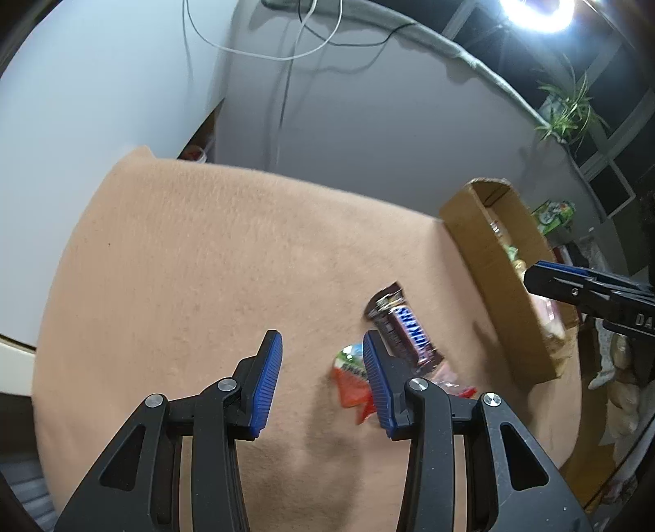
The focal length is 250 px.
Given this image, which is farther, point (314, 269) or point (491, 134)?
point (491, 134)

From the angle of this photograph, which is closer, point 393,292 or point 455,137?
point 393,292

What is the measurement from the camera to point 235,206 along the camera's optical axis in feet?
0.67

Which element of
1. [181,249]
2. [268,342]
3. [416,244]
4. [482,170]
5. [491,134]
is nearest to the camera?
[268,342]

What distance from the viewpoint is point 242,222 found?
0.659ft

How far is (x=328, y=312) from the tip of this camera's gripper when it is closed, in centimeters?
6.1

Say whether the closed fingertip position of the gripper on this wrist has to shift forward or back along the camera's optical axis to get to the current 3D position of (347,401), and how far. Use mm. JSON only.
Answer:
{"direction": "forward", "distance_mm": 31}

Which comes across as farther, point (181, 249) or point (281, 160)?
point (281, 160)

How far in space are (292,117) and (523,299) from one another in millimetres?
612

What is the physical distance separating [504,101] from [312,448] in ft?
2.49

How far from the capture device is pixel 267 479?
0.12 meters

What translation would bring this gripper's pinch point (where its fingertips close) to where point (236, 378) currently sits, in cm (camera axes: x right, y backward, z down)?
(-3.3, 4.5, 0.6)

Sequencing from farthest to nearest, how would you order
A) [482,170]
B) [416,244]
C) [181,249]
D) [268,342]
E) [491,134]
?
[482,170] > [491,134] > [416,244] > [181,249] > [268,342]

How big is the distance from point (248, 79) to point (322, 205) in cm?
47.2

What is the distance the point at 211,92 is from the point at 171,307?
476mm

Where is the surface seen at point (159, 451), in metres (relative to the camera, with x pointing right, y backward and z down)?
(-0.047, -0.047, 0.052)

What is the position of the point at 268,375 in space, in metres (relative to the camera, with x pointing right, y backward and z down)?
(-0.022, -0.094, 0.042)

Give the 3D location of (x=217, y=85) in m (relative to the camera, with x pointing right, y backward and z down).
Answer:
(-0.228, -0.396, -0.401)

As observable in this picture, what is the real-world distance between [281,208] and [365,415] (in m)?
0.18

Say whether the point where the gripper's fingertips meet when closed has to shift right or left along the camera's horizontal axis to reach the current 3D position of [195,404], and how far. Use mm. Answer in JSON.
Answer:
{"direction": "left", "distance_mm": 44}

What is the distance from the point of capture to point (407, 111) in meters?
0.50

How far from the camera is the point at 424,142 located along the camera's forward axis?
0.57 metres

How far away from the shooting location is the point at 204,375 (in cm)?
14.4

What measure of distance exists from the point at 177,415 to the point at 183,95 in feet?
1.43

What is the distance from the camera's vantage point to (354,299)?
203 millimetres

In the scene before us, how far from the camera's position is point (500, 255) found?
0.21 meters

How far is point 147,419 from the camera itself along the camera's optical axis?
5.5 centimetres
